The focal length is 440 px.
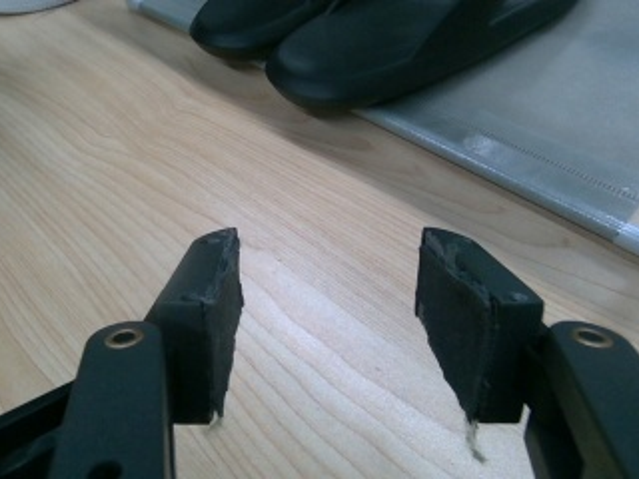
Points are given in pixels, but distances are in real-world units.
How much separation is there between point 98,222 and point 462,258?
23.4cm

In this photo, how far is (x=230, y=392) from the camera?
190 mm

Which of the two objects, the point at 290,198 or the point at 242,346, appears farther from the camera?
the point at 290,198

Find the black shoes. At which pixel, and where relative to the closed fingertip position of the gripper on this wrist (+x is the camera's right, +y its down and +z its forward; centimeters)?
(372, 34), offset (3.0, -13.4, 16.0)

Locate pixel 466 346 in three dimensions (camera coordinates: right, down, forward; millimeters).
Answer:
(27, 20, 82)

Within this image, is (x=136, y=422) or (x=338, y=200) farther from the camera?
(x=338, y=200)

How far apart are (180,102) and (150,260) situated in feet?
0.46

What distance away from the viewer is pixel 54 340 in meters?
0.21

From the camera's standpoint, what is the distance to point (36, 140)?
0.31 metres

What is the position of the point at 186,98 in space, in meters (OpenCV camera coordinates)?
(-0.099, -0.105, 0.318)

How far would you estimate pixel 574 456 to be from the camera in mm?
64

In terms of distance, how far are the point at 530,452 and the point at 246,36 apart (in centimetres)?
29.3

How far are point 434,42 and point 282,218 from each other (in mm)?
138

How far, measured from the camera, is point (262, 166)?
26.8 centimetres

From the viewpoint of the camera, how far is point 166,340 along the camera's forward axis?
0.231ft

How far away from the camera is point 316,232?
0.23 m

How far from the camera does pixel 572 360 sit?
0.214ft

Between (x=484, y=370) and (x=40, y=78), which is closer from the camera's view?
(x=484, y=370)
